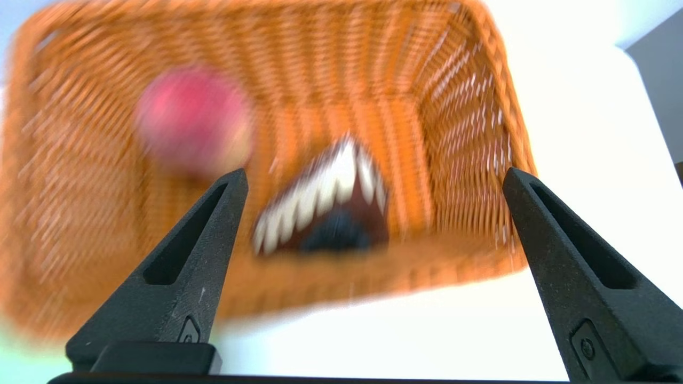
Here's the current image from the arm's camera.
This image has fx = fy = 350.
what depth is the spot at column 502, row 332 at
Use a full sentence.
The spot at column 502, row 332 is at a depth of 266 millimeters.
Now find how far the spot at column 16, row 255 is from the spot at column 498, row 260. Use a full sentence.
The estimated distance from the spot at column 16, row 255 to the spot at column 498, row 260 is 254 millimeters.
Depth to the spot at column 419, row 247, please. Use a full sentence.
From the lens, the spot at column 419, row 247 is about 227 millimeters away.
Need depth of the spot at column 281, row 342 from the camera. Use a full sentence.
In camera coordinates, the spot at column 281, row 342 has a depth of 251 millimeters.
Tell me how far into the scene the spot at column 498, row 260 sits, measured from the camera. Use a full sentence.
Measured from the camera, the spot at column 498, row 260 is 192 millimeters away.
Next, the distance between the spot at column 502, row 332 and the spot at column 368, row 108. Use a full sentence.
The straight-line distance between the spot at column 502, row 332 and the spot at column 368, row 108 is 206 millimeters.
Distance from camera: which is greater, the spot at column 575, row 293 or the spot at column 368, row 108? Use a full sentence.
Measured from the camera, the farther of the spot at column 575, row 293 and the spot at column 368, row 108 is the spot at column 368, row 108.
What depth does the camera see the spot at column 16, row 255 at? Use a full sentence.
Along the camera's viewing axis, the spot at column 16, row 255 is 175 millimeters out.
